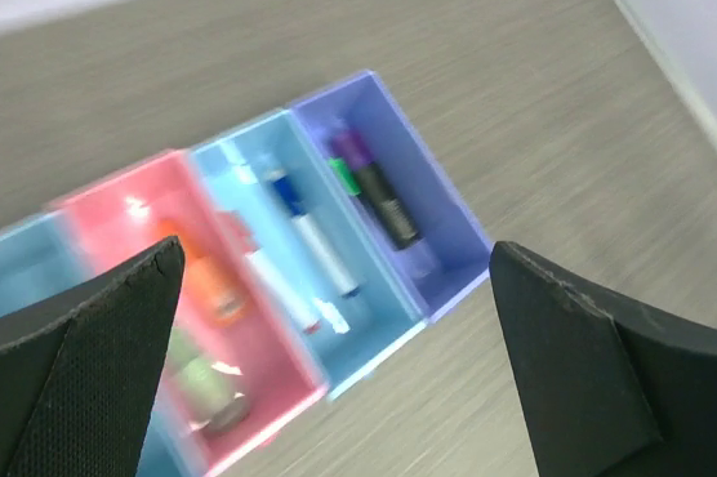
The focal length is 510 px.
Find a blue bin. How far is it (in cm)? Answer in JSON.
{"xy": [381, 316], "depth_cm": 36.4}
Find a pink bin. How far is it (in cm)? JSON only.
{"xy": [108, 215], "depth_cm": 33.3}
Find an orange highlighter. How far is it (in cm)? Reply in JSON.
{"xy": [208, 286], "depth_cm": 33.5}
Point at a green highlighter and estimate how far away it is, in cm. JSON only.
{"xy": [208, 393], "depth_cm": 31.8}
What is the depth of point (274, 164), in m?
0.391
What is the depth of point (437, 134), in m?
0.455
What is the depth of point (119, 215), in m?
0.344
